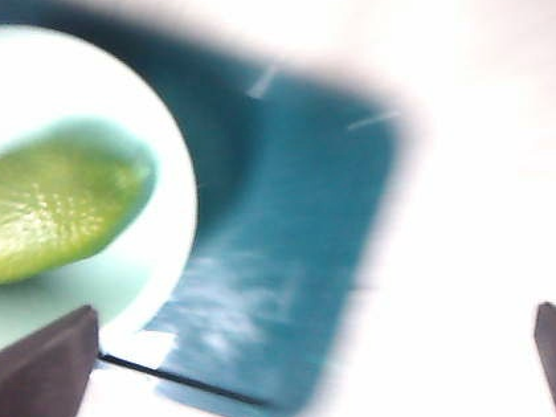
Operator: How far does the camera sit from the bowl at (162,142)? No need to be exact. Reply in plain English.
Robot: From where the picture was taken, the bowl at (162,142) is about 25 centimetres away.
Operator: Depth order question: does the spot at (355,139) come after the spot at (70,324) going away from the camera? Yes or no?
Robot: yes
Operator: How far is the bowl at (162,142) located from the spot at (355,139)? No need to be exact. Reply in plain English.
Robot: A straight line from the bowl at (162,142) to the spot at (355,139) would be 9 centimetres long.
